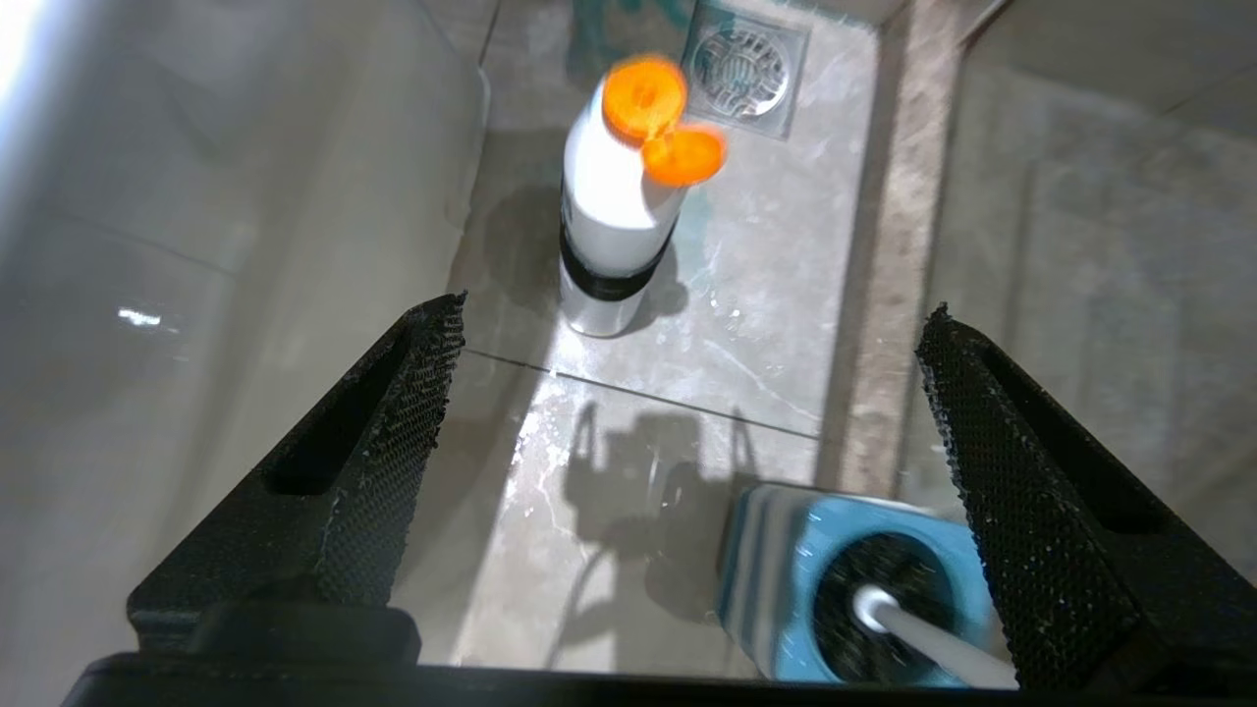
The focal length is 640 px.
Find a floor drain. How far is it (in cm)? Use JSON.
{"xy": [747, 67], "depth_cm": 54.7}
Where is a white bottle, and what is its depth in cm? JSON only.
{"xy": [614, 227], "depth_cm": 29.6}
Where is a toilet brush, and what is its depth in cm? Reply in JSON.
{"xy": [932, 637], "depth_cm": 27.1}
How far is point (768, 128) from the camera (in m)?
0.54
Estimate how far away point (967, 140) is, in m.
0.48
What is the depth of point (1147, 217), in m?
0.53
